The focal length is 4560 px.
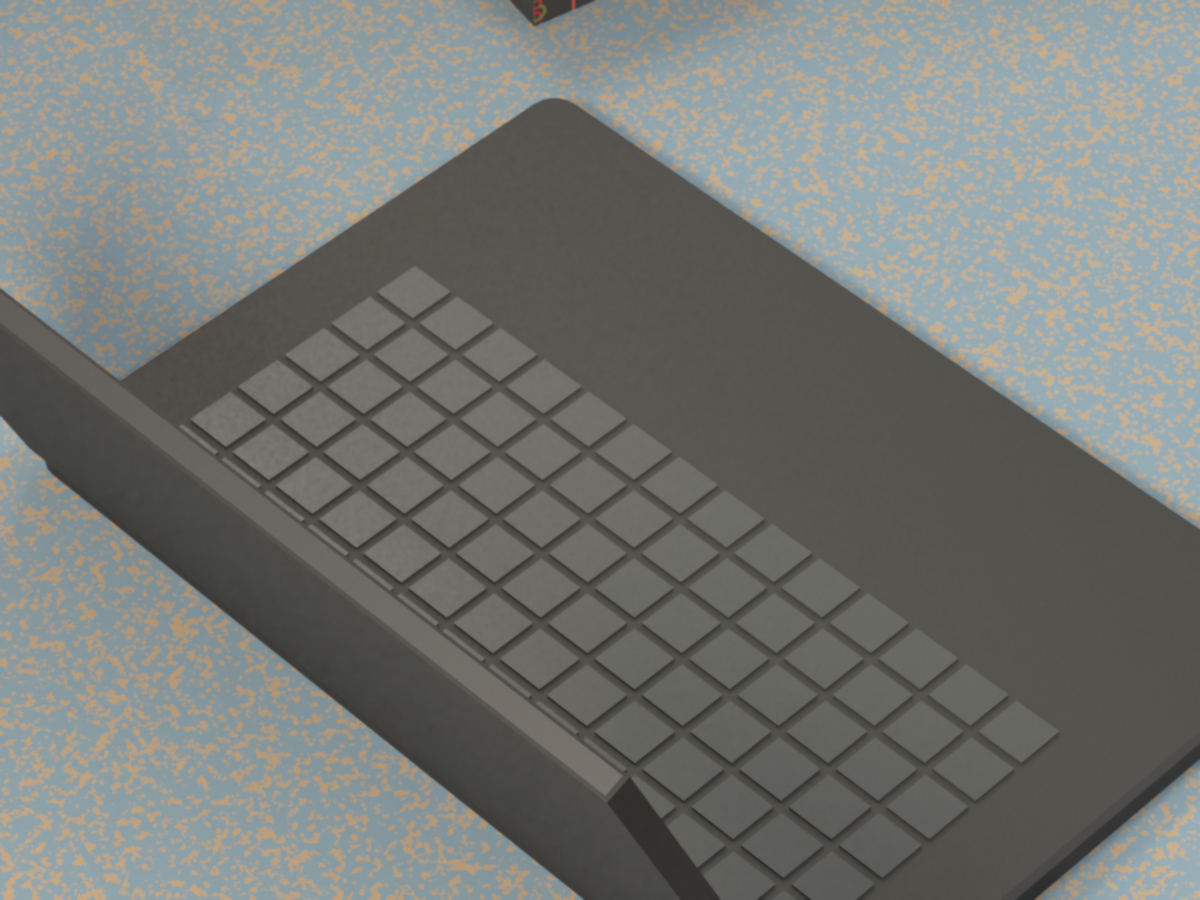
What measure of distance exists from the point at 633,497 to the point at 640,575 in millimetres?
31

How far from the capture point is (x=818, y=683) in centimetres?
128.7

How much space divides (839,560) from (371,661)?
0.213m

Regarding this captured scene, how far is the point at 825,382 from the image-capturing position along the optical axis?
1.369m

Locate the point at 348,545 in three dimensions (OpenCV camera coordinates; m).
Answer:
(-0.073, 0.028, 1.325)

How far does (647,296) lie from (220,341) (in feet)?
0.430

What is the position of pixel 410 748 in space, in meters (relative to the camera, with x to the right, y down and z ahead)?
(-0.053, 0.083, 1.266)

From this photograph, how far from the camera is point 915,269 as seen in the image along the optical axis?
141.9cm

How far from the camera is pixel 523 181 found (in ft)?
4.690

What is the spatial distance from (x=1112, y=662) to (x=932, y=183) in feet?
0.703

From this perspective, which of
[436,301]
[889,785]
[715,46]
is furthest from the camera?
[715,46]

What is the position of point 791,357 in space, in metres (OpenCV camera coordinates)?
(0.058, -0.028, 1.376)

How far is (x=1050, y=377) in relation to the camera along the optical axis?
138.7 cm

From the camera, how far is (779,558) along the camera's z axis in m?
1.319

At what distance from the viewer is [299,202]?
1.441m

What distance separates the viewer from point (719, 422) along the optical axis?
4.455ft

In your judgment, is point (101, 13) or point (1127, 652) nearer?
point (1127, 652)

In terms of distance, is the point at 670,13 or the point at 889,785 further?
the point at 670,13

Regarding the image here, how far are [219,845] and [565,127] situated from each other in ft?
0.969

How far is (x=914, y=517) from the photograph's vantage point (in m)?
1.331

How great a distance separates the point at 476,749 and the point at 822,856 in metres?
0.144

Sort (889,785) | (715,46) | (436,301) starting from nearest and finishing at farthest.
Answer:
(889,785) < (436,301) < (715,46)
